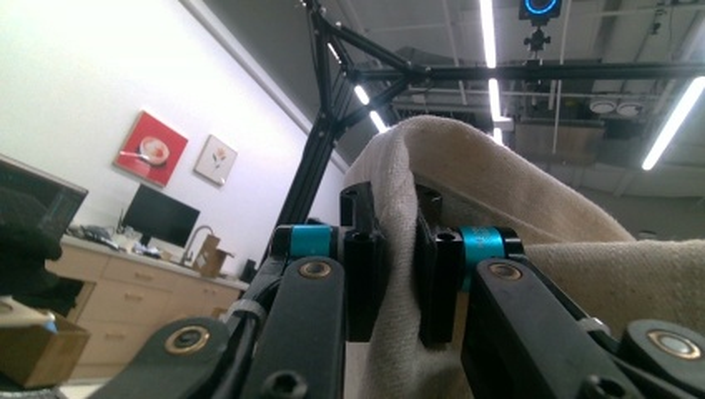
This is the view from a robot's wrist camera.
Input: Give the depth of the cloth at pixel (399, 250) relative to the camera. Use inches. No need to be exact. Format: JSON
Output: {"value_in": 4}
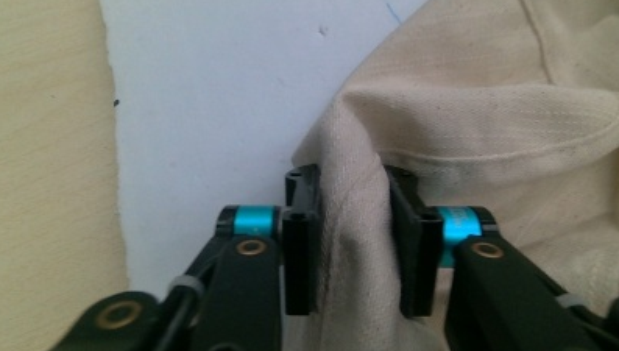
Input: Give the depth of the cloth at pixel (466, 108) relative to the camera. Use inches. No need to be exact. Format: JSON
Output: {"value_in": 4}
